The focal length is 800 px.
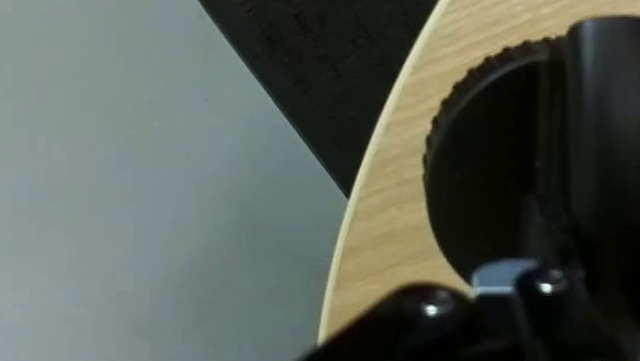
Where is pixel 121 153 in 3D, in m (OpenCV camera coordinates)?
(-0.133, -0.019, 0.576)

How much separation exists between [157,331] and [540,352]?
0.413 m

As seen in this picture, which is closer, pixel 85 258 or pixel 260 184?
pixel 85 258

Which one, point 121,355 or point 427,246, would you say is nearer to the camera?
point 427,246

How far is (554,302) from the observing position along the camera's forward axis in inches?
4.64

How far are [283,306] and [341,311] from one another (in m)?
0.330

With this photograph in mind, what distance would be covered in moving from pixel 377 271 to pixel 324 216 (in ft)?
1.872

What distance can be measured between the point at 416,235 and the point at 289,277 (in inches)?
15.56

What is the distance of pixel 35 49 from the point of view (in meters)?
0.564

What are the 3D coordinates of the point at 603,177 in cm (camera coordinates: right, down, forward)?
(5.3, 0.0, 14.4)

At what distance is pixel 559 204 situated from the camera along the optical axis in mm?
152

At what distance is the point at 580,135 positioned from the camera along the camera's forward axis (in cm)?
14.6

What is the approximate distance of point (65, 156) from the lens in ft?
1.693

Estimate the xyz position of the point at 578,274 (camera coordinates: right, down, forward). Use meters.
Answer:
(0.043, 0.016, 0.129)

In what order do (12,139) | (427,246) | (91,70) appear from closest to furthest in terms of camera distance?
(427,246), (12,139), (91,70)

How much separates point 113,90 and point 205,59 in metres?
0.223

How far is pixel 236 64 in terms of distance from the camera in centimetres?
92.1

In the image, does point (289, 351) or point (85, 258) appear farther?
point (289, 351)

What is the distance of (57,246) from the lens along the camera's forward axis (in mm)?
457

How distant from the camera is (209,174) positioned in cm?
68.9

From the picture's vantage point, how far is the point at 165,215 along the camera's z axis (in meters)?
0.578

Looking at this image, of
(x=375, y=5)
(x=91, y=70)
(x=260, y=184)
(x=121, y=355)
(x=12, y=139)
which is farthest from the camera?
(x=375, y=5)

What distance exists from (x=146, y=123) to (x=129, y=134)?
0.031 meters
